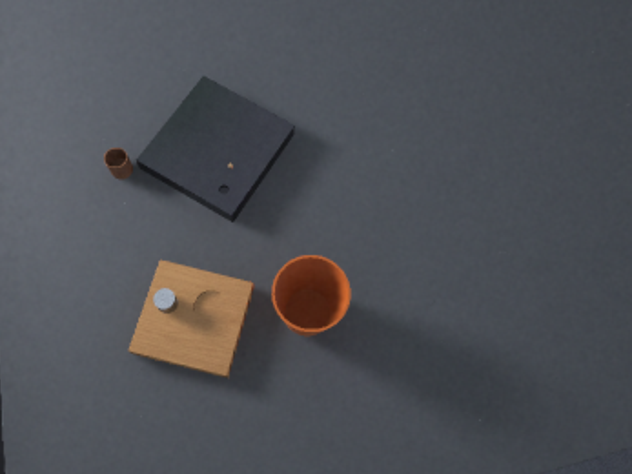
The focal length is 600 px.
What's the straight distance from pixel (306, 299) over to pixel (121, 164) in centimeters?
31.5
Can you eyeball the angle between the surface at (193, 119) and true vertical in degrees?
90
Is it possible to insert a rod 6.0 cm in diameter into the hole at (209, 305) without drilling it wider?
No
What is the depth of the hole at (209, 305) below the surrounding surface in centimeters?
0.4
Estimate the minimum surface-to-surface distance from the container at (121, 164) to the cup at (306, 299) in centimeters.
26.7
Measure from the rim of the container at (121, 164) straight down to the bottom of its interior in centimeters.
3.0
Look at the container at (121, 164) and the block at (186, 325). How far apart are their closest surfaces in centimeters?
13.6
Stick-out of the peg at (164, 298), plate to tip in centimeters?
2.5
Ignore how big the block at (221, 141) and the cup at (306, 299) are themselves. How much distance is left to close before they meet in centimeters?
12.0
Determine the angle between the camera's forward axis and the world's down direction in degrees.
20
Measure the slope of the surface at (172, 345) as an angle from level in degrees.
0
